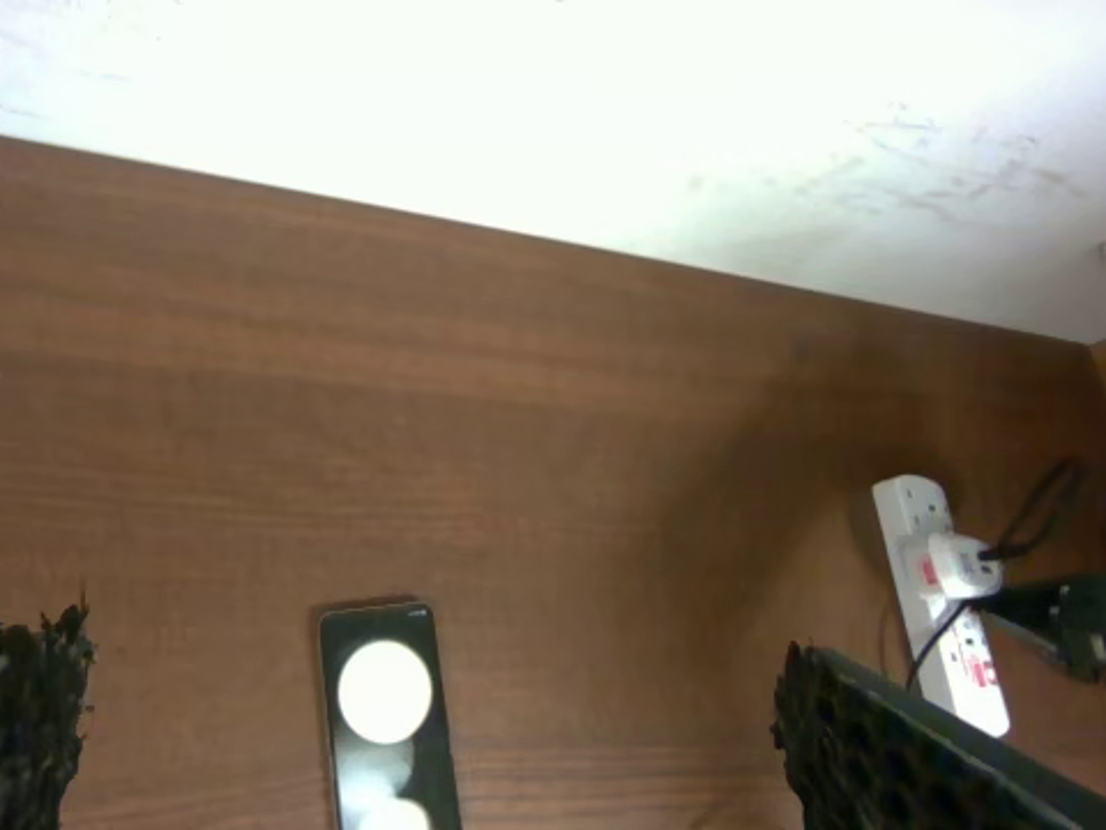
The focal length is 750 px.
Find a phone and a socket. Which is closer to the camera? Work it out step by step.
Phone: pixel (381, 646), depth ≈ 44.4 cm
Socket: pixel (959, 678), depth ≈ 57.6 cm
Comparison: 44.4 < 57.6
Answer: phone
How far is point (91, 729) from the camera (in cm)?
38.1
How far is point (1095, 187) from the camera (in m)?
0.589
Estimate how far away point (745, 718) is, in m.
0.524
